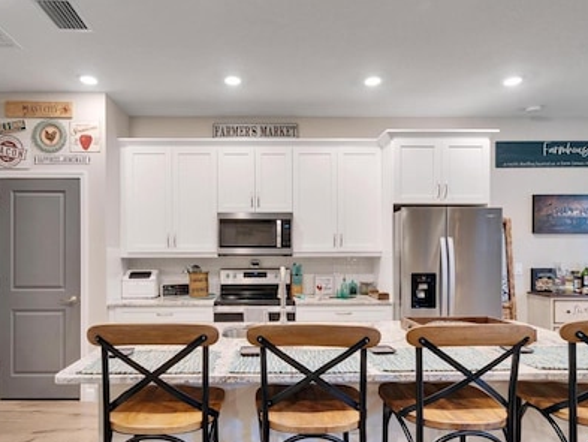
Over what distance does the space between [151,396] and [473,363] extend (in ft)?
4.38

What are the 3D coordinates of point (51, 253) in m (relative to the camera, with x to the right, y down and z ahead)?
(-2.20, 0.31, 3.83)

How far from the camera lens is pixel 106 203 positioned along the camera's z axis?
3.93 metres

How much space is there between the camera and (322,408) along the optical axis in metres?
1.66

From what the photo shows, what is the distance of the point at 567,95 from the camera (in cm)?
425

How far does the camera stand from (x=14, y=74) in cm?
351

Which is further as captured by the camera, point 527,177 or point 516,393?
point 527,177

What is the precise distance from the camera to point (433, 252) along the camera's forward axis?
398 cm

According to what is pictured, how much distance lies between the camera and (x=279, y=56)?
3290 mm

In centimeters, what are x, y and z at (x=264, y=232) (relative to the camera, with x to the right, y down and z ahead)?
(-30, 13, 429)

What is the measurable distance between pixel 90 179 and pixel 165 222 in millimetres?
777

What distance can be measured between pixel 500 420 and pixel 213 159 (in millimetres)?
3422

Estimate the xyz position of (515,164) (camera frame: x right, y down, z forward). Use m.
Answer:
(2.37, -0.59, 4.91)

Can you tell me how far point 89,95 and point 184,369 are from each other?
10.4ft

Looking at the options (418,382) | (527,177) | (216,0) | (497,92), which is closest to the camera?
(418,382)

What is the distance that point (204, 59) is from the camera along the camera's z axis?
3.31 metres

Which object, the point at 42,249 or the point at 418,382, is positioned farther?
the point at 42,249

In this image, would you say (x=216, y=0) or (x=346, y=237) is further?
(x=346, y=237)

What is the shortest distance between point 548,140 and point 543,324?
198cm

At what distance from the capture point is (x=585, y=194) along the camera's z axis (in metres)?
4.93

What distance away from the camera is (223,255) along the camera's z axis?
4.24 metres

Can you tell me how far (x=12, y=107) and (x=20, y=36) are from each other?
3.94ft

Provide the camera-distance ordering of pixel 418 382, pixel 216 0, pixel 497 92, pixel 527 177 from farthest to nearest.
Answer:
1. pixel 527 177
2. pixel 497 92
3. pixel 216 0
4. pixel 418 382
